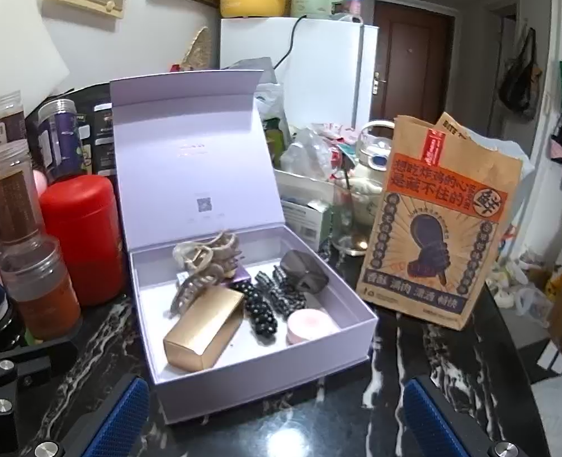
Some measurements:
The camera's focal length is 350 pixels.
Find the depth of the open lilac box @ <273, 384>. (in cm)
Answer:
29.6 centimeters
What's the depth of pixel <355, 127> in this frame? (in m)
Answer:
1.100 meters
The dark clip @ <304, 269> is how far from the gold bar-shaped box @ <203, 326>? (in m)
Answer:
0.132 meters
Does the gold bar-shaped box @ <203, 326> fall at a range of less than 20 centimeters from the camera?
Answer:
No
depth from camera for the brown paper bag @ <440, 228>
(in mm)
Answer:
364 millimeters
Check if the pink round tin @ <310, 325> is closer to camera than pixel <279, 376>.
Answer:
No
